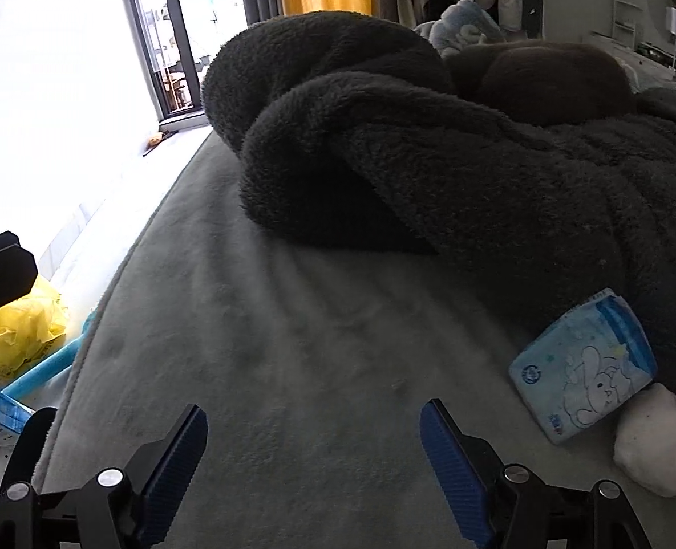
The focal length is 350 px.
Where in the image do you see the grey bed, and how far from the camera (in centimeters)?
[291, 361], 18.8 centimeters

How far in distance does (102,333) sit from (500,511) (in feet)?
0.864

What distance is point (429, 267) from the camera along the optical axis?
0.832 feet

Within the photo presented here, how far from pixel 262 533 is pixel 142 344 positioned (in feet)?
0.463

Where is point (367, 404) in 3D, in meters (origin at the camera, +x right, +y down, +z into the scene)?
(0.016, 0.066, 0.170)

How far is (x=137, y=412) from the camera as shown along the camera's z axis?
161mm

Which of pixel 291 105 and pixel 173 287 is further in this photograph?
pixel 173 287

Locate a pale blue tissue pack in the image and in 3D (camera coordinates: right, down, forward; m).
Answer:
[585,364], at (0.128, 0.041, 0.142)

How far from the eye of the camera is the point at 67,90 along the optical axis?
1025 mm

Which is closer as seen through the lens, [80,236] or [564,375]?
[564,375]

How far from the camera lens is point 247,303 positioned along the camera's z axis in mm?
220

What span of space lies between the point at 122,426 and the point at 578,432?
0.250 m

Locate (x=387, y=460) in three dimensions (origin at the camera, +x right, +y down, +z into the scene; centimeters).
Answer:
(2.5, 8.7, 14.7)

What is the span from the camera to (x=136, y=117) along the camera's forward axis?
5.351 feet

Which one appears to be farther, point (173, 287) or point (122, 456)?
point (173, 287)

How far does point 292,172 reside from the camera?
218 millimetres

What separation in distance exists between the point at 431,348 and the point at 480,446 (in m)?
0.114

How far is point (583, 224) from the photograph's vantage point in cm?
15.7

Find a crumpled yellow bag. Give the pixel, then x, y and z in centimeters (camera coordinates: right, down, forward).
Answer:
(20,336), at (-85.2, 13.9, 64.5)

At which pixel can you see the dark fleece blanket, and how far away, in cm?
(485,167), 17.0 cm

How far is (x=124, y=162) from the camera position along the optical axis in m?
1.527

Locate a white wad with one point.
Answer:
(662, 450)
